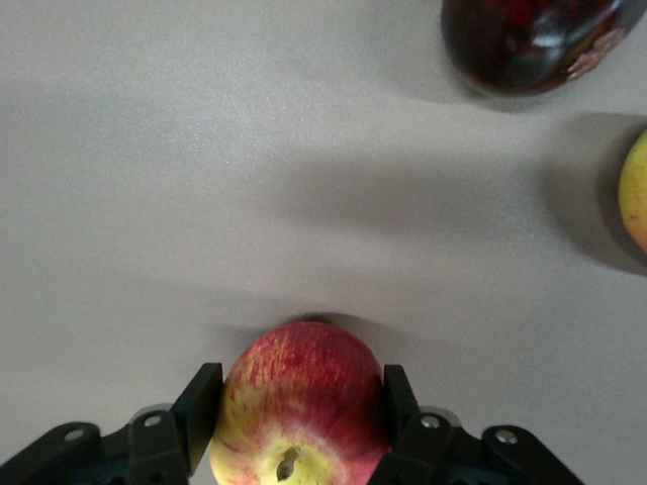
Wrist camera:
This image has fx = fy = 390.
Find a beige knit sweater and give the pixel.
not in the image
Give a pixel on an apple, and its distance along the optical axis in centimeters.
(303,375), 13.2 cm
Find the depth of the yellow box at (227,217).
no yellow box in view
